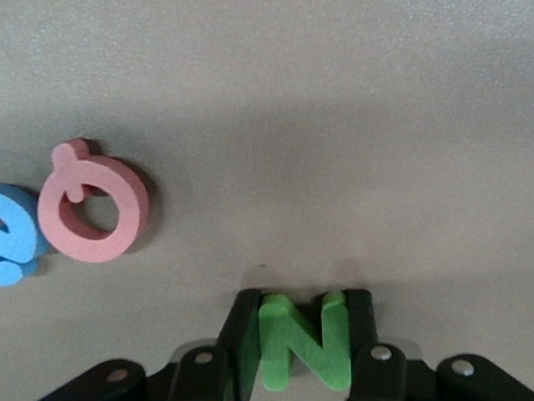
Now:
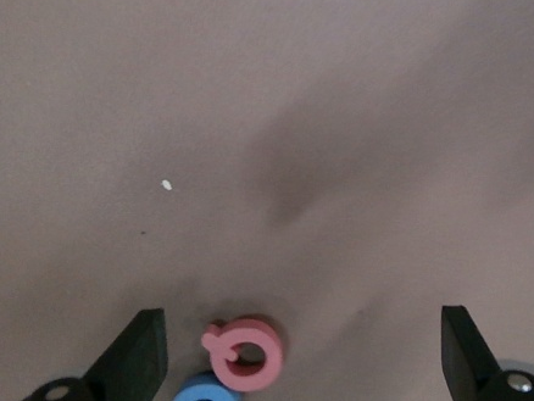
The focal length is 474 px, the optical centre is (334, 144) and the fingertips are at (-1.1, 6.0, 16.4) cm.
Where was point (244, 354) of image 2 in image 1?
[91, 205]
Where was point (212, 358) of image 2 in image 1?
[50, 178]
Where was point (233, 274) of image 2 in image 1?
[157, 103]
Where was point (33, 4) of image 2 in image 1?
out of view
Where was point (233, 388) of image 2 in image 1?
[46, 234]
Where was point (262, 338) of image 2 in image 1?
[129, 202]
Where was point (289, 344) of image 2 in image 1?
[154, 235]
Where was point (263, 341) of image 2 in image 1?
[127, 208]
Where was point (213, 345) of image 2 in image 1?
[64, 165]
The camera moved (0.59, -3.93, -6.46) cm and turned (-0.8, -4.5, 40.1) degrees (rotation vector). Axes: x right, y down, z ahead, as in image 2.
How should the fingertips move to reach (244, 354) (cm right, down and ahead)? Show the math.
Match in image 1: (91, 205)
Lens distortion: small
Corrected for the turn = (91, 205) rotated by (0.8, 4.5, -40.1) degrees = (224, 322)
Shift in y = 322 − 354 = -32 px
Pixels from centre = 322 − 144 = 178 px
Depth = (focal length × move down − pixels from centre × move ahead) / shift = (474 × (-3.93) − 178 × (-6.46)) / (-32) = (-1862.82 − (-1149.88)) / (-32) = -712.94 / (-32) = 22.3 cm
Right of the camera = (x − centre x) × depth / focal length = (244 − 334) × 22.3 / 474 = -4.2 cm
Down from the camera = (y − centre y) × depth / focal length = (354 − 144) × 22.3 / 474 = 9.9 cm
Offset = (right, down, depth) − fingertips = (-4.2, 9.9, 22.3) − (-1.1, 6.0, 16.4) = (-3.1, 3.9, 5.9) cm
If I closed now, would that point be between the fingertips? no
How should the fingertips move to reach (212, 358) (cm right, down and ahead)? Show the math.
Match in image 1: (50, 178)
Lens distortion: small
Corrected for the turn = (50, 178) rotated by (0.8, 4.5, -40.1) degrees = (178, 326)
Shift in x = 178 − 212 = -34 px
Pixels from centre = 178 − 334 = -156 px
Depth = (focal length × move right − pixels from centre × move ahead) / shift = (474 × 0.59 − (-156) × (-6.46)) / (-34) = (279.66 − 1007.76) / (-34) = -728.1 / (-34) = 21.4 cm
Right of the camera = (x − centre x) × depth / focal length = (212 − 334) × 21.4 / 474 = -5.5 cm
Down from the camera = (y − centre y) × depth / focal length = (358 − 144) × 21.4 / 474 = 9.7 cm
Offset = (right, down, depth) − fingertips = (-5.5, 9.7, 21.4) − (-1.1, 6.0, 16.4) = (-4.4, 3.7, 5.0) cm
If I closed now, would that point be between the fingertips? no
